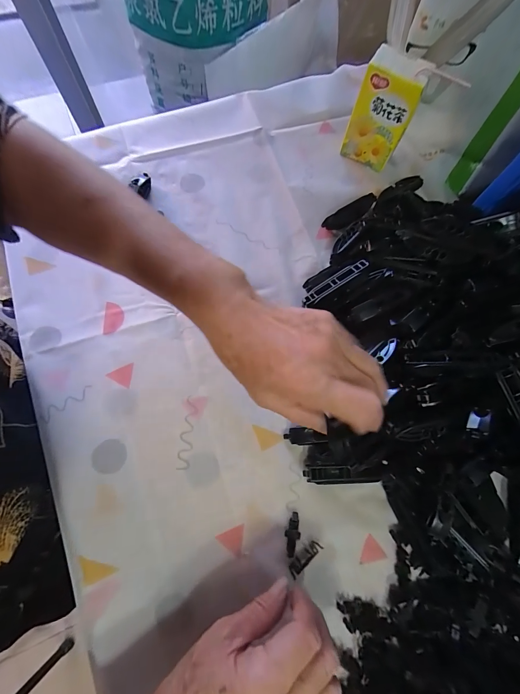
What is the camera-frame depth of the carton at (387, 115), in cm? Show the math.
Opposite edges: (407, 55), (359, 163)
Physical size across the view ≈ 14.6 cm
Size in the image = √((407 - 359)² + (163 - 55)²) = 118 px
Focal length ≈ 300 px
Depth = focal length × physical size / size in the image = 300 × 14.6 / 118 = 37.1 cm
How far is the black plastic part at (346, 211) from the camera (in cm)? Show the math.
Opposite edges: (326, 229), (376, 196)
Physical size across the view ≈ 7.6 cm
Size in the image = √((376 - 326)² + (229 - 196)²) = 60 px
Depth = focal length × physical size / size in the image = 300 × 7.6 / 60 = 38.0 cm
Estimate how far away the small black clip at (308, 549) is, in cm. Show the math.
Opposite edges: (295, 511), (295, 579)
Physical size across the view ≈ 6.1 cm
Size in the image = 579 - 511 = 68 px
Depth = focal length × physical size / size in the image = 300 × 6.1 / 68 = 26.9 cm
